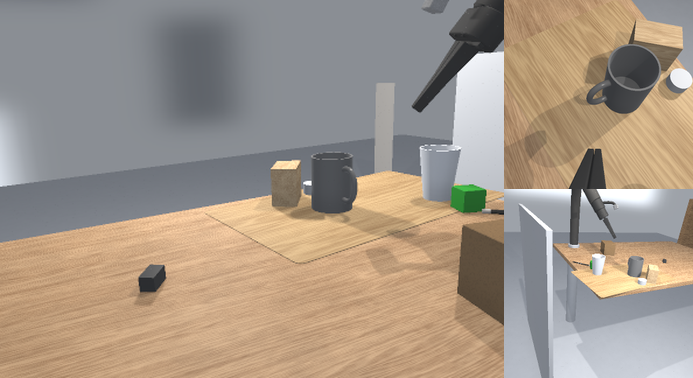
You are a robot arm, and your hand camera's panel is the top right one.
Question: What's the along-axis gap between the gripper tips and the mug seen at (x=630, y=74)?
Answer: 23.6 cm

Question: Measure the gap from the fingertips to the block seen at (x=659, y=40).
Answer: 25.5 cm

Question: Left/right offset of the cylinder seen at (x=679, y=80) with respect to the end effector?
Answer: right 14.2 cm

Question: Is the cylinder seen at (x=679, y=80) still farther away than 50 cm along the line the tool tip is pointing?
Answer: no

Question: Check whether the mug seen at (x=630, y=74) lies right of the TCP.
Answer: yes

